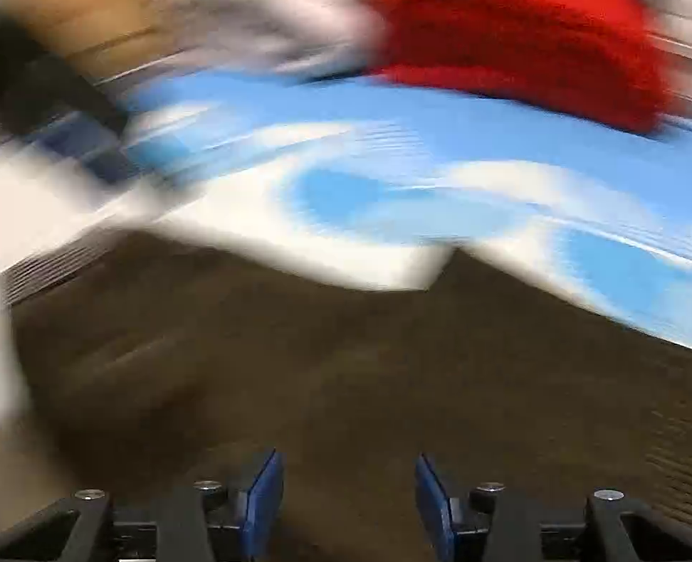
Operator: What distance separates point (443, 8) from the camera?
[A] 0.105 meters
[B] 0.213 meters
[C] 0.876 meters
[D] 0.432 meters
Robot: [C] 0.876 meters
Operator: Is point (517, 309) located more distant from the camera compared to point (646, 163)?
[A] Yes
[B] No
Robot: [B] No
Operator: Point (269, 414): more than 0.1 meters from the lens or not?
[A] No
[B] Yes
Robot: [B] Yes
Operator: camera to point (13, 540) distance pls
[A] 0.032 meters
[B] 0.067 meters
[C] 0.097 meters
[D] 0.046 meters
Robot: [B] 0.067 meters
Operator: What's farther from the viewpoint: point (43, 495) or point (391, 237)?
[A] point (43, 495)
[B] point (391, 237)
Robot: [B] point (391, 237)
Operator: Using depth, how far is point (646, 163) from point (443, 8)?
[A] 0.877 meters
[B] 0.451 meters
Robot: [B] 0.451 meters
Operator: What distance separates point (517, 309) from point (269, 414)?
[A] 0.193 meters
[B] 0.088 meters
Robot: [A] 0.193 meters
